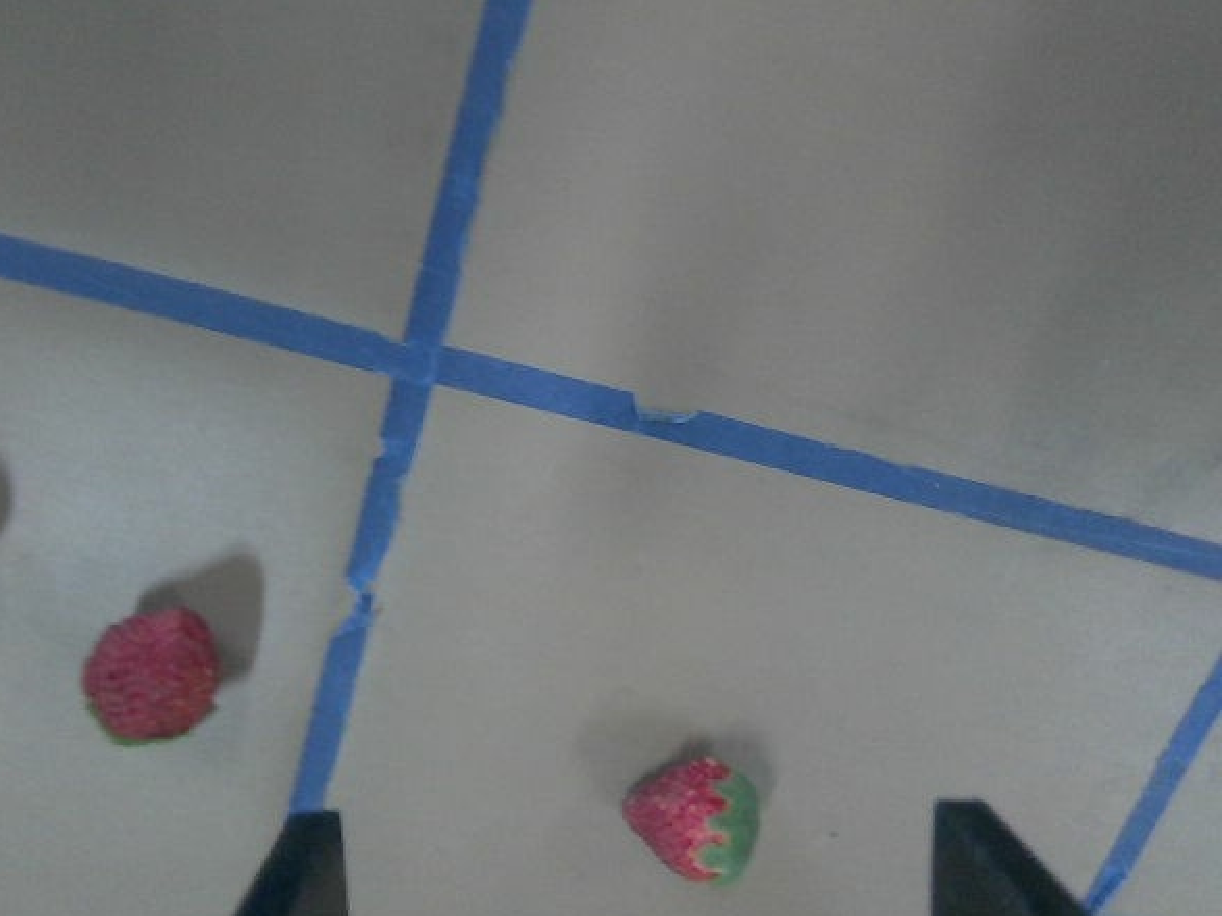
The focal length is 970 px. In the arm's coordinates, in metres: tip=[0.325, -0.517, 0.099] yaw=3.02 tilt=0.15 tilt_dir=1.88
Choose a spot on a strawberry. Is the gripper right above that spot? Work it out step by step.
Strawberry: at (692, 810)
Where the gripper would land: (583, 608)
Error right in the picture ≈ 0.025 m
Error up in the picture ≈ -0.049 m
Picture right, in the arm's axes = (cos(yaw), sin(yaw)) = (cos(3.02), sin(3.02)) = (-0.993, 0.121)
Picture up, in the arm's axes = (-sin(yaw), cos(yaw)) = (-0.121, -0.993)
Move = error right × picture right + error up × picture up = 0.025 × (-0.993, 0.121) + (-0.049) × (-0.121, -0.993) = (-0.019, 0.052) m
Target = tip + move = (0.325, -0.517) + (-0.019, 0.052) = (0.306, -0.465) m
Length of the move = √((-0.019)² + 0.052²) = 0.055 m
Lined up (within 0.02 m)? 0.055 ≥ 0.02, so no
